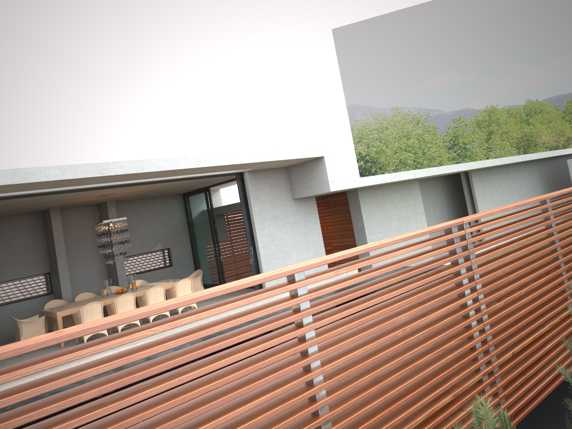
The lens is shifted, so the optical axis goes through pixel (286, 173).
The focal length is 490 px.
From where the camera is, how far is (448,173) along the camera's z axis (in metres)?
17.4

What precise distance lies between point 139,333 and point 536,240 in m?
4.38

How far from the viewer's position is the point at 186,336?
2.37 meters

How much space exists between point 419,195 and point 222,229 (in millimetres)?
7117

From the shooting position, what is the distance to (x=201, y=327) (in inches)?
99.3

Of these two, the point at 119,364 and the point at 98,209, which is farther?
the point at 98,209

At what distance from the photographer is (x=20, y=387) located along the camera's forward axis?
1.97m

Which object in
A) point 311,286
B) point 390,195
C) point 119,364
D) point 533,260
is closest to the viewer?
point 119,364

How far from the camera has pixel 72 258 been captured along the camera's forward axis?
46.9 feet

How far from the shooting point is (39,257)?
13.8 meters

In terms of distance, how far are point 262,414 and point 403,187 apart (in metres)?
15.0

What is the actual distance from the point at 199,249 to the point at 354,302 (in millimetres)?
13691

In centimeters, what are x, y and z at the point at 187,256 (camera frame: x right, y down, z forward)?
(-332, 282, 1664)

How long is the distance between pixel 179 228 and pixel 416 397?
13937mm

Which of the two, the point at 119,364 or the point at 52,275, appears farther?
the point at 52,275

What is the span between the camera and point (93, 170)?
28.9ft

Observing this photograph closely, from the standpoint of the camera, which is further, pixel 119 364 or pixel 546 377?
pixel 546 377

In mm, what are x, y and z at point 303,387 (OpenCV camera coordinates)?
(98, 1240, 2849)

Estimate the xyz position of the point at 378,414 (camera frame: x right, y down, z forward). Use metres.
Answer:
(0.58, 1.52, 3.12)

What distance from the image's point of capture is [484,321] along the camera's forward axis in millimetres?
4095

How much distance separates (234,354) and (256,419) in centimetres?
35

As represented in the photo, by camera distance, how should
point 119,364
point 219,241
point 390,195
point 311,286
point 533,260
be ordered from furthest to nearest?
point 219,241 > point 390,195 > point 311,286 > point 533,260 > point 119,364

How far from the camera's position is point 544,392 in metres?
4.52
